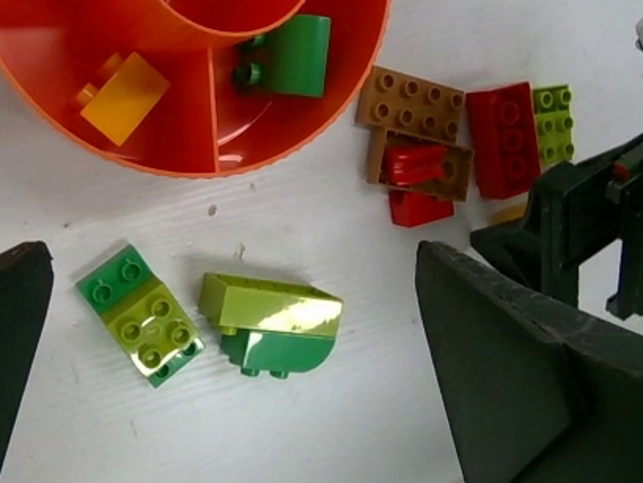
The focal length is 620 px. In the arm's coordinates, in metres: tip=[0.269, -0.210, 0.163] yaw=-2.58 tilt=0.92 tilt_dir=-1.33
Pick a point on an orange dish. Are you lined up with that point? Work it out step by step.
Orange dish: at (21, 7)
Where the gripper would land if lowered straight down: (116, 214)
Error right in the picture ~ -0.042 m
Error up in the picture ~ 0.087 m
Picture right, in the arm's axes = (cos(yaw), sin(yaw)) = (cos(-2.58), sin(-2.58)) = (-0.846, -0.533)
Picture up, in the arm's axes = (-sin(yaw), cos(yaw)) = (0.533, -0.846)
Move = error right * picture right + error up * picture up = -0.042 * (-0.846, -0.533) + 0.087 * (0.533, -0.846) = (0.082, -0.051) m
Target = tip + move = (0.269, -0.210) + (0.082, -0.051) = (0.351, -0.261) m
Length of the move = sqrt(0.082**2 + (-0.051)**2) = 0.097 m
Lined up (within 0.02 m)? 0.097 >= 0.02, so no
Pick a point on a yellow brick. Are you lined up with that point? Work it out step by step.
Yellow brick: at (124, 98)
Where the gripper would land if lowered straight down: (116, 214)
Error right in the picture ~ -0.008 m
Error up in the picture ~ 0.048 m
Picture right, in the arm's axes = (cos(yaw), sin(yaw)) = (cos(-2.58), sin(-2.58)) = (-0.846, -0.533)
Picture up, in the arm's axes = (-sin(yaw), cos(yaw)) = (0.533, -0.846)
Move = error right * picture right + error up * picture up = -0.008 * (-0.846, -0.533) + 0.048 * (0.533, -0.846) = (0.032, -0.036) m
Target = tip + move = (0.269, -0.210) + (0.032, -0.036) = (0.301, -0.246) m
Length of the move = sqrt(0.032**2 + (-0.036)**2) = 0.048 m
Lined up (within 0.02 m)? 0.048 >= 0.02, so no
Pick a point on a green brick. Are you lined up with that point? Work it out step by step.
Green brick: at (293, 54)
Where the gripper would land if lowered straight down: (116, 214)
Error right in the picture ~ 0.056 m
Error up in the picture ~ 0.066 m
Picture right, in the arm's axes = (cos(yaw), sin(yaw)) = (cos(-2.58), sin(-2.58)) = (-0.846, -0.533)
Picture up, in the arm's axes = (-sin(yaw), cos(yaw)) = (0.533, -0.846)
Move = error right * picture right + error up * picture up = 0.056 * (-0.846, -0.533) + 0.066 * (0.533, -0.846) = (-0.012, -0.086) m
Target = tip + move = (0.269, -0.210) + (-0.012, -0.086) = (0.257, -0.296) m
Length of the move = sqrt((-0.012)**2 + (-0.086)**2) = 0.087 m
Lined up (within 0.02 m)? 0.087 >= 0.02, so no
